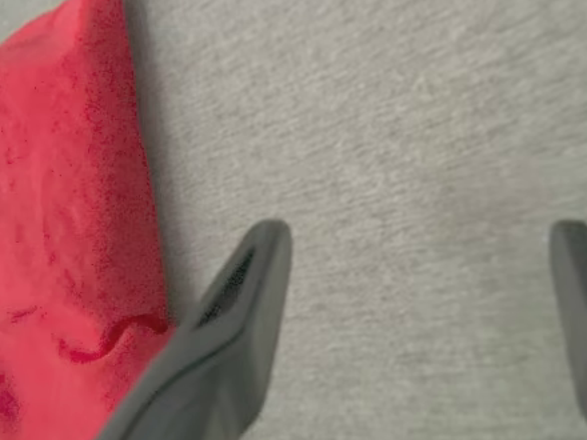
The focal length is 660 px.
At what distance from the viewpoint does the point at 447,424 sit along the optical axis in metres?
0.13

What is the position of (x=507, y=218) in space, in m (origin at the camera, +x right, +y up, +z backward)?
(0.039, 0.000, -0.117)

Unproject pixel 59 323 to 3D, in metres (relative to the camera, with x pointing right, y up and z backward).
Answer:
(-0.060, -0.027, -0.182)

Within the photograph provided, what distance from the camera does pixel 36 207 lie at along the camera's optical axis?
0.587 feet

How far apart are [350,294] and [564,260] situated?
0.06 metres

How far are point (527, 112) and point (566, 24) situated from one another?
0.65 inches

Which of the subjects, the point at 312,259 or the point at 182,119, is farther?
the point at 182,119

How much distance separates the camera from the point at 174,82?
0.18 metres

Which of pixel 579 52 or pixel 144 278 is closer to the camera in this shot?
pixel 579 52

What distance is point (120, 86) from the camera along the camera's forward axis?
0.18 m

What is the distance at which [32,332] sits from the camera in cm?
19.3

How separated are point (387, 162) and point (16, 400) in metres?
0.14

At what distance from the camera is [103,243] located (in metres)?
0.18

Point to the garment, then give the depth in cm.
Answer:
(12, 236), 18.1 cm

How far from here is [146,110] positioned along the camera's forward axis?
0.19 m

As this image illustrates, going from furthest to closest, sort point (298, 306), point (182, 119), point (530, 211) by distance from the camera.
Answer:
point (182, 119) > point (298, 306) > point (530, 211)

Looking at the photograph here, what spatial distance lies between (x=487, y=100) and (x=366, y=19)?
0.03 metres

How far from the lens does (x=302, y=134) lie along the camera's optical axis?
0.493ft
